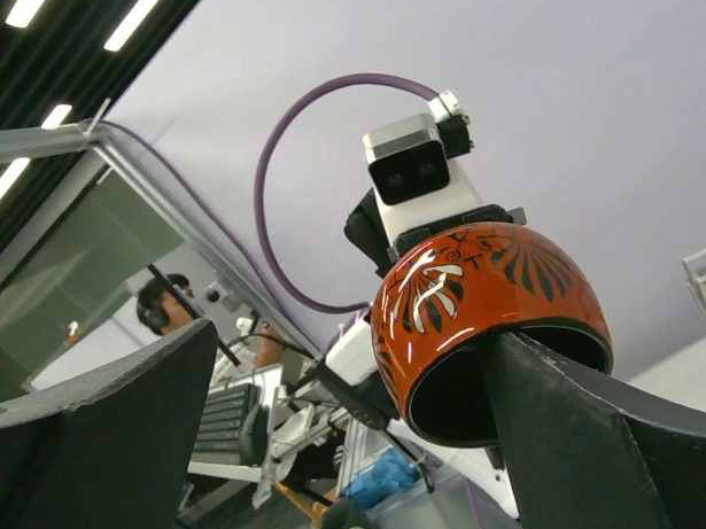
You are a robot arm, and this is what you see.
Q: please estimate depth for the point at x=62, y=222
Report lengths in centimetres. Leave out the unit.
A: 358.1
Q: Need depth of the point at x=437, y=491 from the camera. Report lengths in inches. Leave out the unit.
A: 34.8
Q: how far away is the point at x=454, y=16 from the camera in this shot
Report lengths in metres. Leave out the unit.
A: 0.649
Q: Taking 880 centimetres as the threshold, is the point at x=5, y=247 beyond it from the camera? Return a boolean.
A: false
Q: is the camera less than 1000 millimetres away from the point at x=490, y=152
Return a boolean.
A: true
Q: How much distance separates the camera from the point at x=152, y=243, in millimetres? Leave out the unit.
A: 3579
